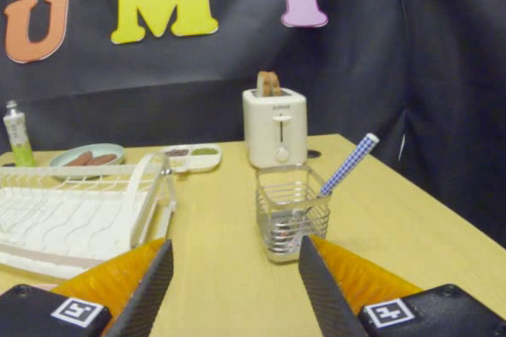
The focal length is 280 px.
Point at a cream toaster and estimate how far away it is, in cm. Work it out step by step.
Location: (274, 127)
Edge pixels: (245, 128), (306, 127)
Span in the image = √((306 − 245)² + (128 − 127)²) = 61 px
Real span ≈ 12.4 cm
Depth = focal length × real span ÷ span in the image = 280 × 12.4 ÷ 61 = 56.9 cm
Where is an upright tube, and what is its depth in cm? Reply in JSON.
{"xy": [17, 134], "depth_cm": 55.6}
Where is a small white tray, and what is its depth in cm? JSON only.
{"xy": [194, 156], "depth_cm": 65.9}
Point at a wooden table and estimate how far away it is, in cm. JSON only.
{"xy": [232, 299], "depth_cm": 23.9}
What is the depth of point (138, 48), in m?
0.81
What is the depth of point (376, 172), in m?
0.51
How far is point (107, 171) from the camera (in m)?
0.42
